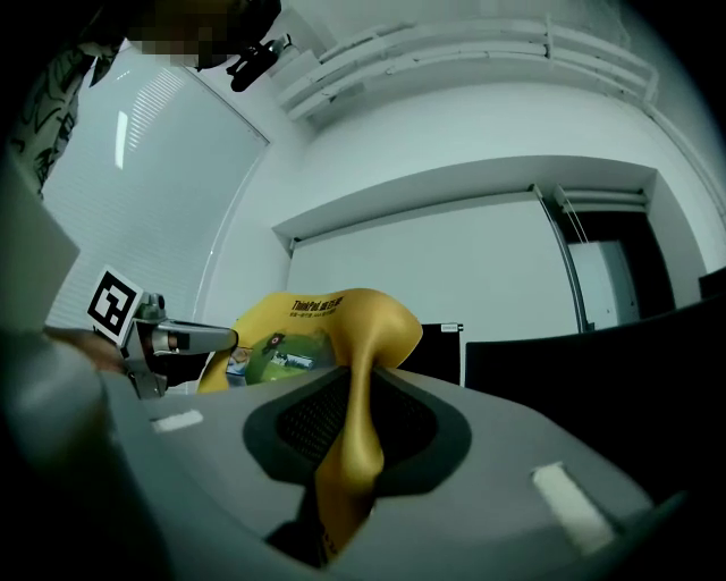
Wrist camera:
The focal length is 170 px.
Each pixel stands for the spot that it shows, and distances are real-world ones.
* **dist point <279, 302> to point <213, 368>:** 127 millimeters
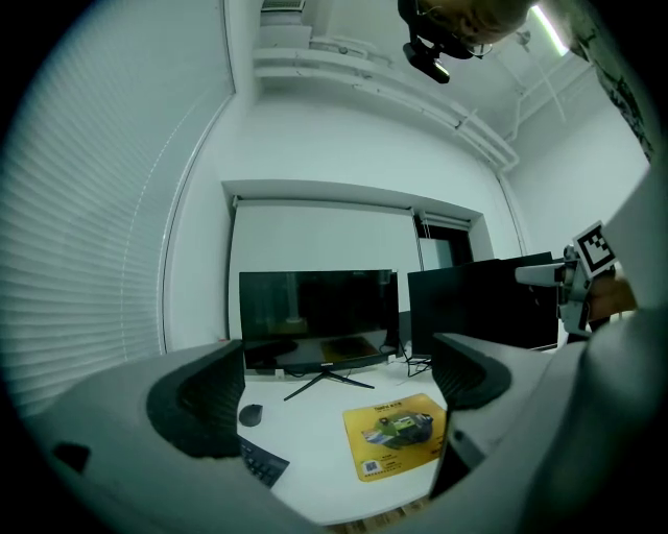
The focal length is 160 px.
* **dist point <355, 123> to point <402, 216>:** 893 millimeters
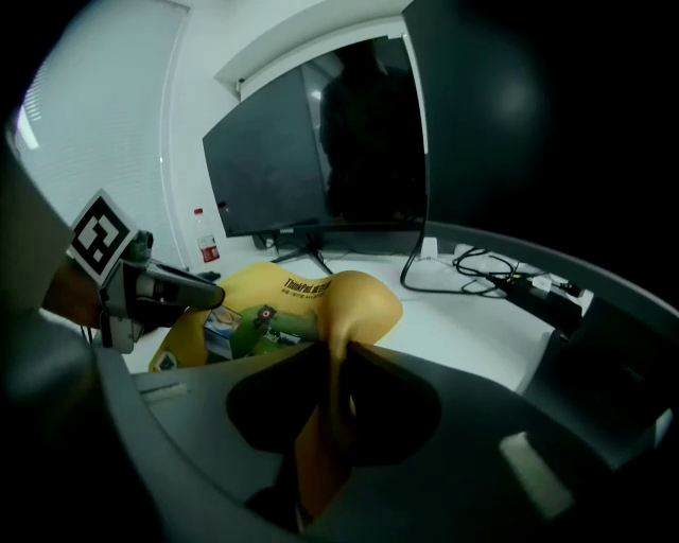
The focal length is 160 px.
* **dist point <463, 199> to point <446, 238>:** 41 millimeters
